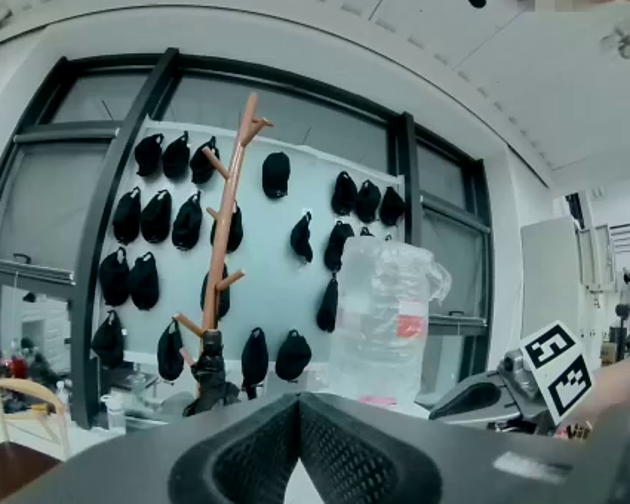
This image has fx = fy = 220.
Give the pixel coordinates of the stand.
(x=223, y=224)
From this vantage point, how far off is the spot at pixel (x=137, y=174)? Answer in a sentence.
The camera sees the spot at pixel (x=137, y=174) at a depth of 935mm.
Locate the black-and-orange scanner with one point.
There isn't a black-and-orange scanner in this view.
